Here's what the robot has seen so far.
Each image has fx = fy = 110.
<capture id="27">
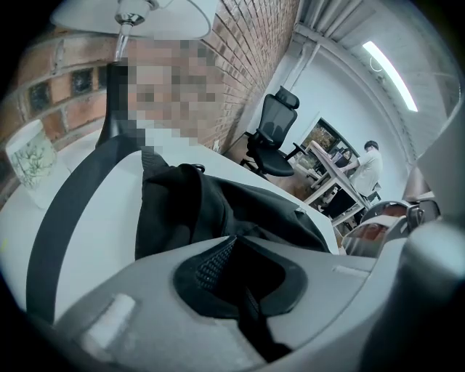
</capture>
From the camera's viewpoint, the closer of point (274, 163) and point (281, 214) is point (281, 214).
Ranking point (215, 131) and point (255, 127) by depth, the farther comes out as point (255, 127).
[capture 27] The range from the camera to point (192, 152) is 0.20 m.
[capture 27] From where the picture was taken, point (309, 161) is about 2.46 m away.
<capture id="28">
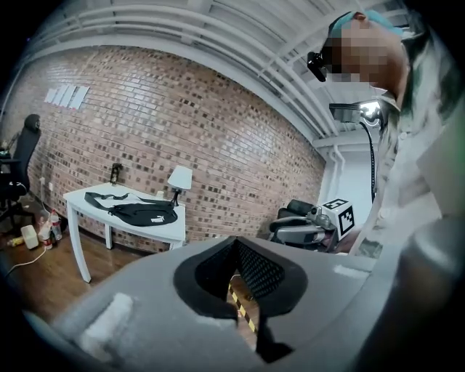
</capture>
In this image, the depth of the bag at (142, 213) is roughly 0.50 m.
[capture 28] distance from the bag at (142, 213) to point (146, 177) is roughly 0.56 m
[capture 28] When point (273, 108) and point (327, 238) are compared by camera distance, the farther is point (273, 108).
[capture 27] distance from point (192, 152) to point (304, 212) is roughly 0.22 m
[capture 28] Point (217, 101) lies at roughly 1.07 m from the camera.
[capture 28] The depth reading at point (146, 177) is 0.90 m.
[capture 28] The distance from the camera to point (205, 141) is 1.09 m.
